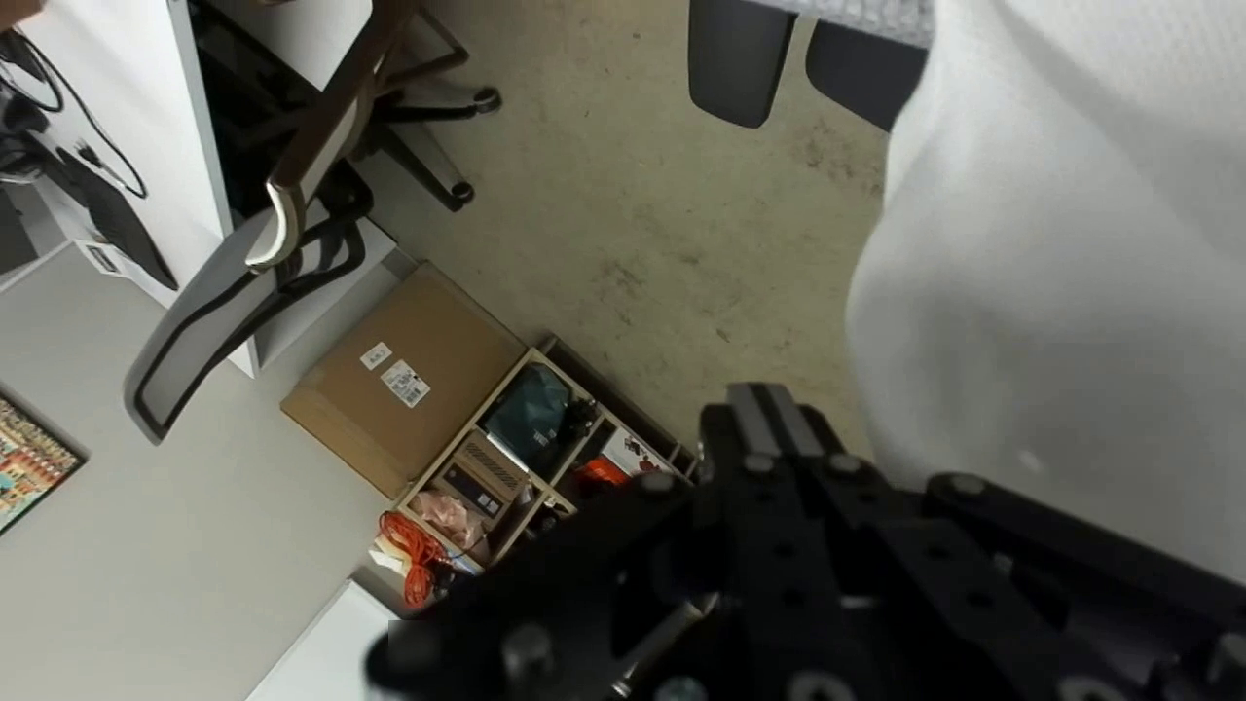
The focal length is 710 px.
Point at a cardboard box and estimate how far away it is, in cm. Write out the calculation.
Position in the image: (391, 392)
Endpoints: (338, 454), (470, 300)
Span in the image = √((470 - 338)² + (454 - 300)²) = 203 px
Actual span ≈ 65.9 cm
Depth = focal length · actual span / span in the image = 710 · 65.9 / 203 = 230.5 cm
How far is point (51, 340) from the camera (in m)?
1.99
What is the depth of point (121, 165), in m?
1.43
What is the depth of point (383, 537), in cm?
206.4
